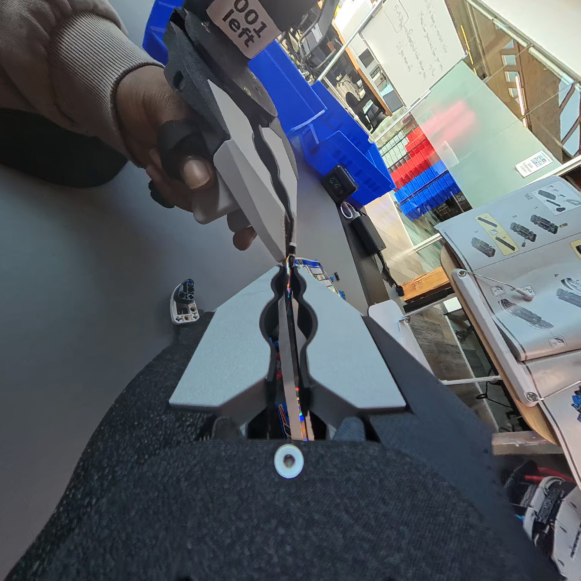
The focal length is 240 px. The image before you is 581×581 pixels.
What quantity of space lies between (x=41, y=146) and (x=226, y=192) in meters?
0.18

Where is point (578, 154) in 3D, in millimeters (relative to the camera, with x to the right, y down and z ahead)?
(3738, -1764, 3161)

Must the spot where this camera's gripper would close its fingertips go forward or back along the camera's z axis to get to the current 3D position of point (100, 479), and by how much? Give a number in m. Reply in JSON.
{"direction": "back", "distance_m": 0.103}

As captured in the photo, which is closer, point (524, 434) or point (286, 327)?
point (286, 327)

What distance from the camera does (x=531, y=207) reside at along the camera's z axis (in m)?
0.39

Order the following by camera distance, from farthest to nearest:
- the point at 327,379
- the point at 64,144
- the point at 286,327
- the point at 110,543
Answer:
the point at 64,144 → the point at 286,327 → the point at 327,379 → the point at 110,543

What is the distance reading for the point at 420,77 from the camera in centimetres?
244.8

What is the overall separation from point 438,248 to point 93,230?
561.0cm

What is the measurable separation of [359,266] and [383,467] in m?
0.52

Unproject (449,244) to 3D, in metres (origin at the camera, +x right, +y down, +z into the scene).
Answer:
(0.271, -0.079, 0.417)

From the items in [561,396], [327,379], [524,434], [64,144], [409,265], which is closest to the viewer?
[327,379]

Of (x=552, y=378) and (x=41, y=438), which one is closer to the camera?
(x=41, y=438)

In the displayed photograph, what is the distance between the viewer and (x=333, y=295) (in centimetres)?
10.7

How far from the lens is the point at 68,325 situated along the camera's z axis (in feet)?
0.56

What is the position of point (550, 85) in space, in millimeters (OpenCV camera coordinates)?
(3414, -2695, 3200)

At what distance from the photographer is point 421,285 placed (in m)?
2.50

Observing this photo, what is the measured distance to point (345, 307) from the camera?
0.10m

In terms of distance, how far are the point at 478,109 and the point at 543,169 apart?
4.622 feet

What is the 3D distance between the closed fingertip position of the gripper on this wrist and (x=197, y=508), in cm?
12.3

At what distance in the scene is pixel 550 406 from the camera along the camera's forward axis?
0.33 meters

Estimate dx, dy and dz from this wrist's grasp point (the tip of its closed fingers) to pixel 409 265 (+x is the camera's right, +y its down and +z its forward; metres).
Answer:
(1.673, -0.340, 3.263)

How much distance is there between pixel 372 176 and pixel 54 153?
0.65 metres

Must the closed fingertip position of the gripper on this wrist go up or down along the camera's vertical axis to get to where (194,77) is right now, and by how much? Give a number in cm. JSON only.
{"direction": "up", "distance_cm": 9.0}

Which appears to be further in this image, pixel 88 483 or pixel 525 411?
pixel 525 411

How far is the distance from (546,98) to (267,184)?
5201mm

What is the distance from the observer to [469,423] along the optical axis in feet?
0.20

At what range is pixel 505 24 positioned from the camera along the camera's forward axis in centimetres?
365.6
